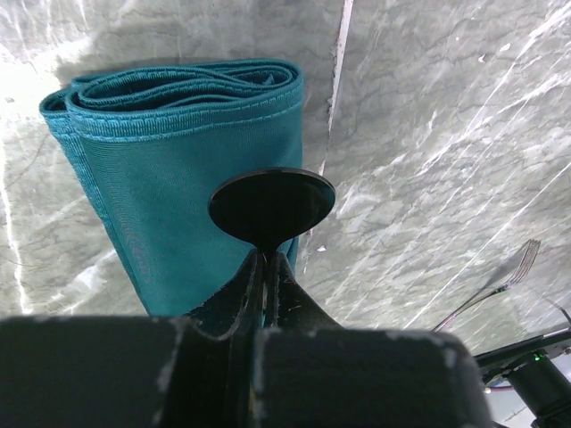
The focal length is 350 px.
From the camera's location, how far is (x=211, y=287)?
0.523 ft

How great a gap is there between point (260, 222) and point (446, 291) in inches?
9.09

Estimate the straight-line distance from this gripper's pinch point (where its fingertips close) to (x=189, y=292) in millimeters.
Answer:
42

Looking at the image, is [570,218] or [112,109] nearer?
[112,109]

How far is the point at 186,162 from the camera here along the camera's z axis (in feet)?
0.349

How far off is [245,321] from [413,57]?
0.125m

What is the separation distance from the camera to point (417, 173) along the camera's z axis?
186 mm

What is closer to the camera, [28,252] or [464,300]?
[28,252]

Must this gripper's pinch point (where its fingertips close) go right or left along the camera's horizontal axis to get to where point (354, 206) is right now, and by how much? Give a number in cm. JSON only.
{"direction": "right", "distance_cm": 4.4}

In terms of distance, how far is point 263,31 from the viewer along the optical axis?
0.118 metres

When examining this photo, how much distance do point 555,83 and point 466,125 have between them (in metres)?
0.050

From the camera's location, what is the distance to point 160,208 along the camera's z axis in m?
0.117

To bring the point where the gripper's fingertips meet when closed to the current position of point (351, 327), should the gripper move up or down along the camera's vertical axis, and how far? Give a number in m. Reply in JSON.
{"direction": "down", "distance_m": 0.072}

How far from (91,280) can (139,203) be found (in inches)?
3.08

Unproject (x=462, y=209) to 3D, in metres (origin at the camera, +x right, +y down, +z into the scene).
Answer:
(0.113, -0.004, 0.221)

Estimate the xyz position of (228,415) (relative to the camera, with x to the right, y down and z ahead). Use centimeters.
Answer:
(-1.0, 3.6, 6.3)

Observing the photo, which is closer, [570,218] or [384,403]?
[384,403]

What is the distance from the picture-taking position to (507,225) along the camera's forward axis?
25.0 cm

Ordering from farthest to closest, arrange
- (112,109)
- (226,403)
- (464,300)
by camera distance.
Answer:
1. (464,300)
2. (112,109)
3. (226,403)

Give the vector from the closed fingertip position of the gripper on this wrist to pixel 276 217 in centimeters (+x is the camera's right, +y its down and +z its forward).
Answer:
(0.3, -1.7, -3.0)

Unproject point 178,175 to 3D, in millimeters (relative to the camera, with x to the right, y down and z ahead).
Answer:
(-33, -13, 109)

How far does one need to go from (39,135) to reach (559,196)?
0.309m

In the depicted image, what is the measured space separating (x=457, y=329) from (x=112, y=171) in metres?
0.366

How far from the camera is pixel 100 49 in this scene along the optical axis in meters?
0.107

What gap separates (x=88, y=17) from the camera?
101mm

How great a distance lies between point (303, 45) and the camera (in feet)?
0.409

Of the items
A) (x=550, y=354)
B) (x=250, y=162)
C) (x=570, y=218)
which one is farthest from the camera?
(x=550, y=354)
